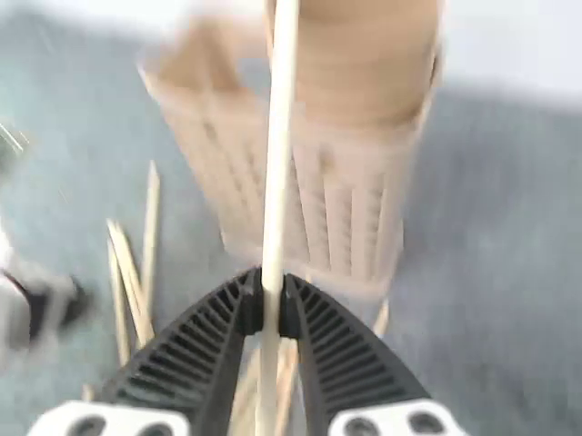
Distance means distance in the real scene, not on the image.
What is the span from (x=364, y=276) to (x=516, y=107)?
0.260 meters

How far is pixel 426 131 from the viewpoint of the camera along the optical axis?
0.405 m

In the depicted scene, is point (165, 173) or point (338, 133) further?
point (165, 173)

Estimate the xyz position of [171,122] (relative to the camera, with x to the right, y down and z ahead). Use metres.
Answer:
(-0.075, -0.056, 0.240)

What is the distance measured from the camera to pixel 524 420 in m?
0.256

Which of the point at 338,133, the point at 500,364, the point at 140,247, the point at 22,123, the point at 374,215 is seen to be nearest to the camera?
the point at 338,133

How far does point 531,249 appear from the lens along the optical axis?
1.052ft

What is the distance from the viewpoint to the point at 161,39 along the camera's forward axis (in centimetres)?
53.9

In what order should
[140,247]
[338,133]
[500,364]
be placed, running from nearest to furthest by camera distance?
[338,133] → [500,364] → [140,247]

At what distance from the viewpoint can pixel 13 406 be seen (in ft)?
0.959

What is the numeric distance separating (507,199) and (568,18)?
16.0cm

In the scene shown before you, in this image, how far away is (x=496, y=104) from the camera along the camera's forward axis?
41.5 centimetres

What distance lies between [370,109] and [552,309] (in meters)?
0.218

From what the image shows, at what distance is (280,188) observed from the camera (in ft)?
0.407

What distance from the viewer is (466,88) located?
0.429 metres

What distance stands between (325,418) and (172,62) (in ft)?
0.752

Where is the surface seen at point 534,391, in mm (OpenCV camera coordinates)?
(151, 111, 265)

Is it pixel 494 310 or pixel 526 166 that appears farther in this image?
pixel 526 166

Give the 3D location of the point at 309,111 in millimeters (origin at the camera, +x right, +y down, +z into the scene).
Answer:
(5, -50, 189)

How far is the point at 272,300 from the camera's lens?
12.5 cm

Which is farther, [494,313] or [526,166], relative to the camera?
[526,166]

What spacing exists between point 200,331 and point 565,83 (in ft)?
1.402

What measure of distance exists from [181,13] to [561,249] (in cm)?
46.8
